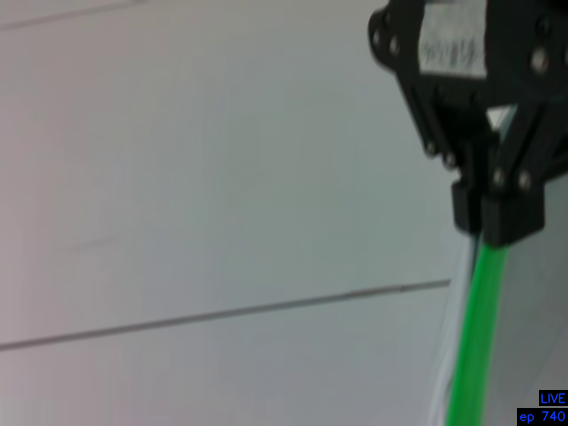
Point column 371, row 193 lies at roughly 50 cm from the camera.
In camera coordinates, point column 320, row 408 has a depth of 46 cm.
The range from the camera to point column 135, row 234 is 52 cm.
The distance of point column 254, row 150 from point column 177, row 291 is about 15 cm.
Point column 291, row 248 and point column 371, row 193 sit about 9 cm from each other.
